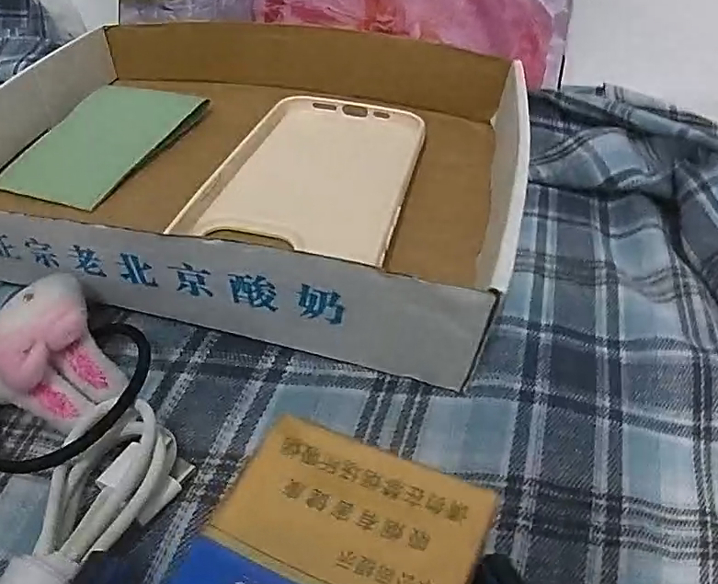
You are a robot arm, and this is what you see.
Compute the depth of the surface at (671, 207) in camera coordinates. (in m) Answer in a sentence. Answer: The distance from the camera to the surface at (671, 207) is 0.226 meters.
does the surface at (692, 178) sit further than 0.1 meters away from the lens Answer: Yes.
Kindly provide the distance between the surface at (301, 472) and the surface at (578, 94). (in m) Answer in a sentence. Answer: The estimated distance from the surface at (578, 94) to the surface at (301, 472) is 0.256 meters.
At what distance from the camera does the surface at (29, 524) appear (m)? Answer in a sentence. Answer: The z-distance from the camera to the surface at (29, 524) is 0.116 meters.
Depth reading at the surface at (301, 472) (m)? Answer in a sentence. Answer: The camera is separated from the surface at (301, 472) by 0.113 meters.
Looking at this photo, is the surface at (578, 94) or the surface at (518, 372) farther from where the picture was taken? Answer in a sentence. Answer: Of the two, the surface at (578, 94) and the surface at (518, 372), the farther is the surface at (578, 94).
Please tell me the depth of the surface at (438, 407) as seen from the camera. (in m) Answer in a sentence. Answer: The camera sees the surface at (438, 407) at a depth of 0.153 meters.
